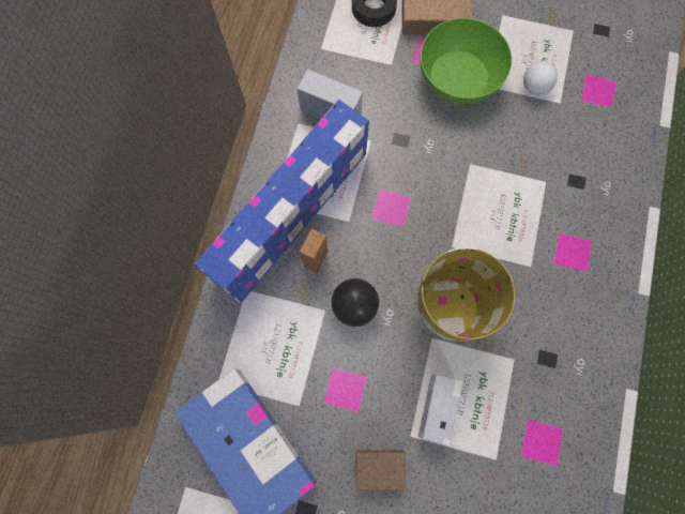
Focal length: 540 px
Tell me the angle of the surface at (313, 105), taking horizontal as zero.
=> 90°.
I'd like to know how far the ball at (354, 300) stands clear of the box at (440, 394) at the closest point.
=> 4 inches.
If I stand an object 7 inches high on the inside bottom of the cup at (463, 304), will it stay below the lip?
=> No.
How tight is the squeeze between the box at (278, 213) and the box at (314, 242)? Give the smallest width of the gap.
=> 1 inch.
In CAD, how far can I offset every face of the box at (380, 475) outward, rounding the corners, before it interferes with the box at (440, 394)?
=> 1 inch.
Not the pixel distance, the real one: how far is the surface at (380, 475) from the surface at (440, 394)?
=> 4 inches.
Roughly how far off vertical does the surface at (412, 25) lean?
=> 2°.
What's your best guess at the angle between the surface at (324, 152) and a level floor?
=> 0°.
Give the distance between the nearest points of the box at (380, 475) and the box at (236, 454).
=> 2 inches.
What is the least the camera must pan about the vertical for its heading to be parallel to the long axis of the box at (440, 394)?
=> 15°.
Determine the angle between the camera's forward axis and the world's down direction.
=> 14°.
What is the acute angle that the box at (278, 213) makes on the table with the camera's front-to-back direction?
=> 39°.
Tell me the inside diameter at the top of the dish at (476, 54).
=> 5 inches.
